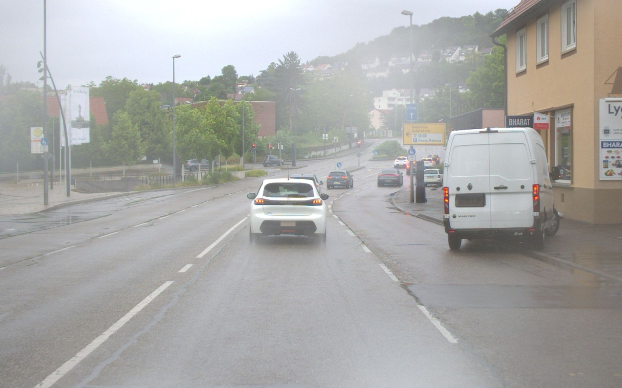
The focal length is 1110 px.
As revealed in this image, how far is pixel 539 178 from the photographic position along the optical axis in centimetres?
2201

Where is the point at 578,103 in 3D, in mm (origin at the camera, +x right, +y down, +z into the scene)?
(7881, -2522, 32512)

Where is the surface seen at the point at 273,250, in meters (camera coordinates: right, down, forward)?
(-0.68, 1.15, 21.19)

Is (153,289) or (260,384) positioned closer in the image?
(260,384)

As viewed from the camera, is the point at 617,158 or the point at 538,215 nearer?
the point at 538,215

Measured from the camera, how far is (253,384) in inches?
319

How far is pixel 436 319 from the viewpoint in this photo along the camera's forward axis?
1164 centimetres

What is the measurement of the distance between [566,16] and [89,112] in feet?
165

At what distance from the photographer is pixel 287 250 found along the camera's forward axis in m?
21.4

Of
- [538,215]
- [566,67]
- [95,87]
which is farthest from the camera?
[95,87]

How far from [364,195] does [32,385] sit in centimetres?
5159

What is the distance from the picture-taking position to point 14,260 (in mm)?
19969

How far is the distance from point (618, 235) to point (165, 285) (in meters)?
14.0

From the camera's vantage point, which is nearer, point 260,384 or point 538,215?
point 260,384

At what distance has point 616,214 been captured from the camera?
98.8 feet

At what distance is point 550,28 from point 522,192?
16609mm

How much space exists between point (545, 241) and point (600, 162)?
348 inches

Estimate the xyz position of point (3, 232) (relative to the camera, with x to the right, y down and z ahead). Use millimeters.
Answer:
(-8258, 1132, 29986)

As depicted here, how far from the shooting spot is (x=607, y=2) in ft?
98.5

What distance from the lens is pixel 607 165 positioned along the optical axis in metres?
30.1

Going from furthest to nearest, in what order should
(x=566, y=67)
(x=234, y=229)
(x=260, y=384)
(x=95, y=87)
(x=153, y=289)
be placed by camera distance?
(x=95, y=87), (x=566, y=67), (x=234, y=229), (x=153, y=289), (x=260, y=384)

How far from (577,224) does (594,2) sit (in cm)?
619

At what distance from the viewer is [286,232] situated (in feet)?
79.1
